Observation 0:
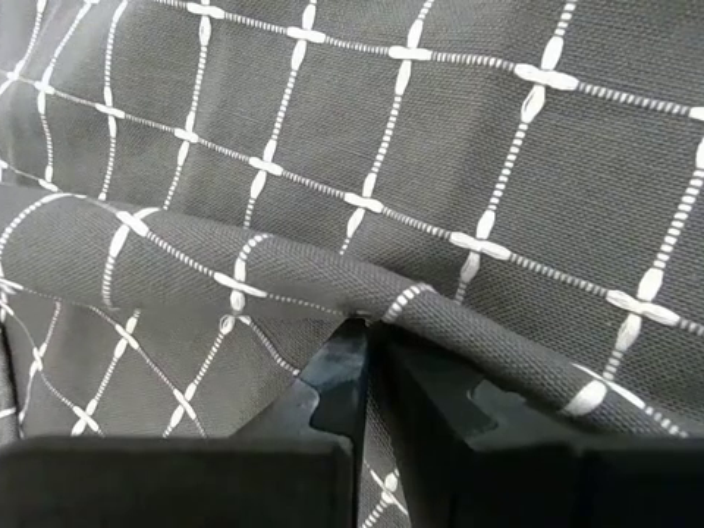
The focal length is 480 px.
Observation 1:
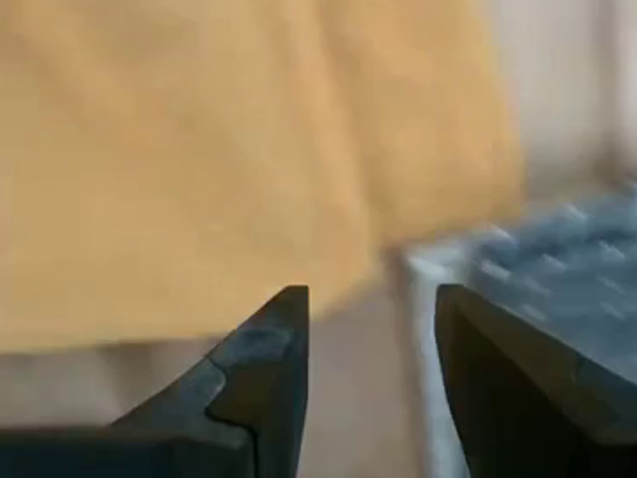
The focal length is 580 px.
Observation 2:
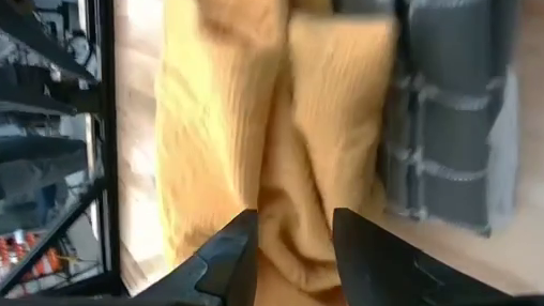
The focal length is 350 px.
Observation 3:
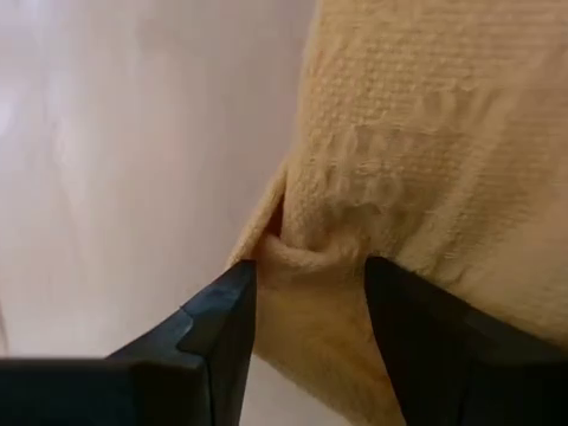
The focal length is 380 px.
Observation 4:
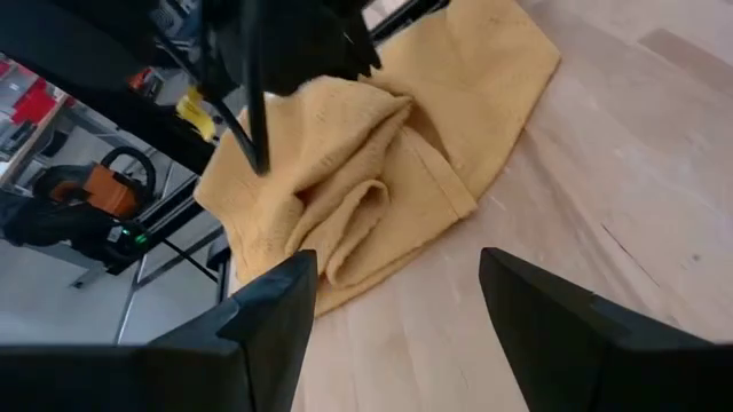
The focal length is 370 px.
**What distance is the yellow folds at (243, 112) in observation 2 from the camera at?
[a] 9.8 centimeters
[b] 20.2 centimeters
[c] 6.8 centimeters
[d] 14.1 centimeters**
[d]

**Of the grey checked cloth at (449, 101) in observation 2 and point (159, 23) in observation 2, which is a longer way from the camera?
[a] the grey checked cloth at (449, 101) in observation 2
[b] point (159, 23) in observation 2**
[b]

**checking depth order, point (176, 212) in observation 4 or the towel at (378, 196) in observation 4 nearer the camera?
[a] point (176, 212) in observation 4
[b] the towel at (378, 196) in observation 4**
[b]

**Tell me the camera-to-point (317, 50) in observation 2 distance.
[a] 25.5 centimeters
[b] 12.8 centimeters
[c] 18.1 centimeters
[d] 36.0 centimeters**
[b]

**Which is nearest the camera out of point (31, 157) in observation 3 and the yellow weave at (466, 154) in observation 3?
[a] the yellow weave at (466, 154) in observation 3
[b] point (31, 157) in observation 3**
[a]

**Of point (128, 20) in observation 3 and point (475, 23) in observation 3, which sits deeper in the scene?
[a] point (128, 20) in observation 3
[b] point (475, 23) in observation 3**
[a]

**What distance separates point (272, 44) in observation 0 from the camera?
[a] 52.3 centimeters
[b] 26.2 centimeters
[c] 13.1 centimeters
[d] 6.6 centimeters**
[c]

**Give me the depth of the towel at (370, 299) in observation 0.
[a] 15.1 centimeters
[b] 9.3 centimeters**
[b]

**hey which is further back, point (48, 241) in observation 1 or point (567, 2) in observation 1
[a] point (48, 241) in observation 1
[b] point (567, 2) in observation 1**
[b]

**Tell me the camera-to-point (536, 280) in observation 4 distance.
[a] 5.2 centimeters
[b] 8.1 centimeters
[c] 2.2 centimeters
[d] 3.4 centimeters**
[b]

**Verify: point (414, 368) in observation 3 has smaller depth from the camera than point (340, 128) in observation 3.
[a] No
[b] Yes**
[b]

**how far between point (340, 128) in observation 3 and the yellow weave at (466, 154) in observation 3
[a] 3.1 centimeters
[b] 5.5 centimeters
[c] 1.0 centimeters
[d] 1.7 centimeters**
[a]

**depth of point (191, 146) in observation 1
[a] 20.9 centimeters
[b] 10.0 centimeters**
[a]

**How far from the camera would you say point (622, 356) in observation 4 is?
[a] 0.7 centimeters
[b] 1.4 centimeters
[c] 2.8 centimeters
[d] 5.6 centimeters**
[d]

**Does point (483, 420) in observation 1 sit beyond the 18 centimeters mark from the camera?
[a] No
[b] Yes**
[a]

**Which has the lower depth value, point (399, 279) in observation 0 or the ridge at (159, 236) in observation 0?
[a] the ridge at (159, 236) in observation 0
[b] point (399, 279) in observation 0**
[b]

